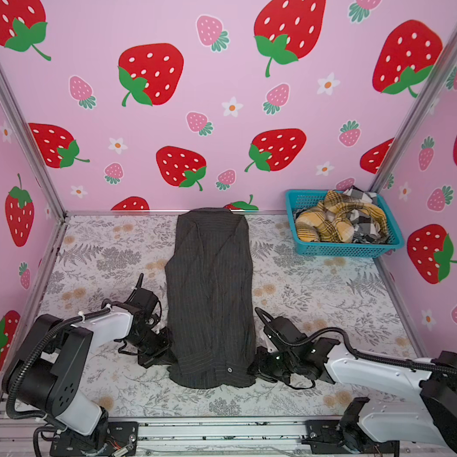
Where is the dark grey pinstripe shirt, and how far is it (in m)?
(207, 270), 1.055 m
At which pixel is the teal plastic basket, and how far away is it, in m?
(394, 241), 1.042 m
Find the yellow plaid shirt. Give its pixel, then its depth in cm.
(353, 214), 107.5 cm
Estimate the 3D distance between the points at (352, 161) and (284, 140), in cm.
27.0
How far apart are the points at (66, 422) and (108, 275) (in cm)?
55.2
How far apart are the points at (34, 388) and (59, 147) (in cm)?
82.3
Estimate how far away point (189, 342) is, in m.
0.901
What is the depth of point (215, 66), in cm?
86.5
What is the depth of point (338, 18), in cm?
78.3
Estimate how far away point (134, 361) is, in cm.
87.3
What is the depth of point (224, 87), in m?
0.913
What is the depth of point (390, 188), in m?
1.113
